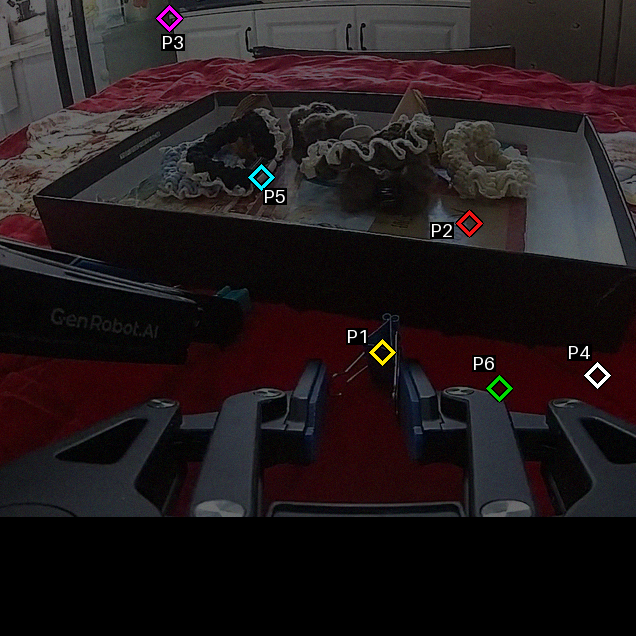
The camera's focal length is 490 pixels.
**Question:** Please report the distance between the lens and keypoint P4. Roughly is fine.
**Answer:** Close to 16 cm.

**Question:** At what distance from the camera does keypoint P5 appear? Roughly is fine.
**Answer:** Somewhere near 31 cm.

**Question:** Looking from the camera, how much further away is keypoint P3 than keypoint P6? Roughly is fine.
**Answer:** Something like 194 cm.

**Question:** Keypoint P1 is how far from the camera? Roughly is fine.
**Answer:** I'd say 16 cm.

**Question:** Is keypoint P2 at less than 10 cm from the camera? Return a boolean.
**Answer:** False

